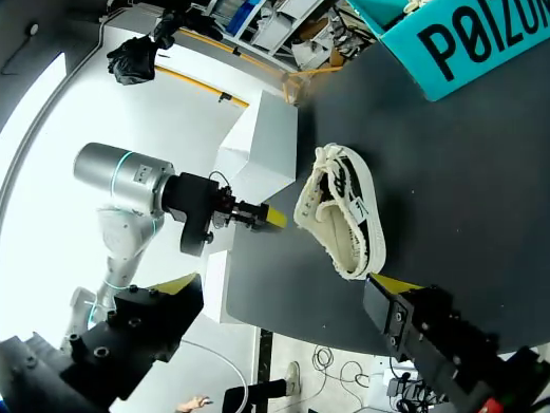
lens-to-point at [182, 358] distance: 1269mm
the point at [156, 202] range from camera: 297mm
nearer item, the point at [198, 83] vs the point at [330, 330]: The point at [330, 330]
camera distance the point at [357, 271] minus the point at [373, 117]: -112mm
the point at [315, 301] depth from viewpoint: 398mm
